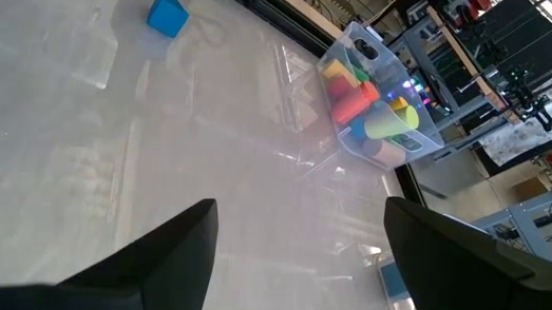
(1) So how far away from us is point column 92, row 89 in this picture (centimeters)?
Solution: Around 24.1 centimeters.
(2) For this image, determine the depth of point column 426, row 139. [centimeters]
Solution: Looks like 44.4 centimeters.
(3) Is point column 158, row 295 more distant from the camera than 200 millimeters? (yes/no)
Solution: no
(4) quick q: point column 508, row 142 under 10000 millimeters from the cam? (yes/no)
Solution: yes
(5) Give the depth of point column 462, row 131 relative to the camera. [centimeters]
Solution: 357.5 centimeters.
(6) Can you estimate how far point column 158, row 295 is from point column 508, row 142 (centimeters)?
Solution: My estimate is 515.3 centimeters.
